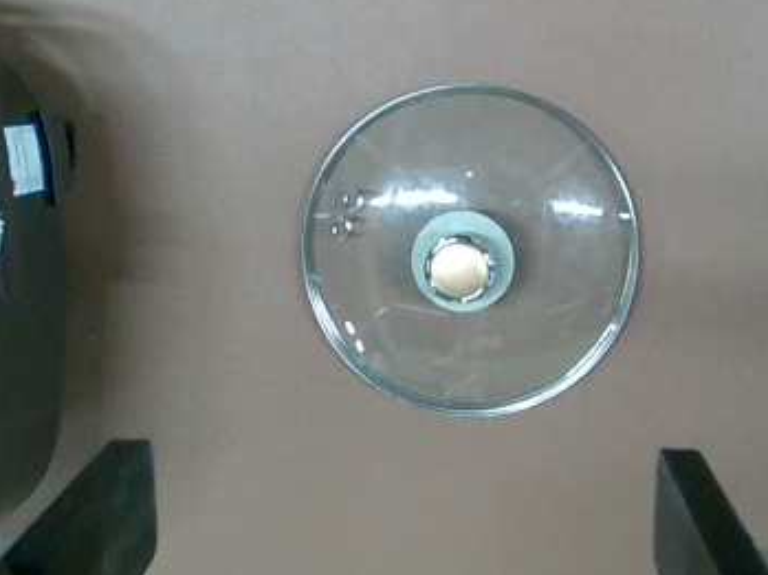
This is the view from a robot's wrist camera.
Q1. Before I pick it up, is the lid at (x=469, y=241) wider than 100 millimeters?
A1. Yep.

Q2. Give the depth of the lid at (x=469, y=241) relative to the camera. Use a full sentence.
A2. The range from the camera to the lid at (x=469, y=241) is 0.565 meters.

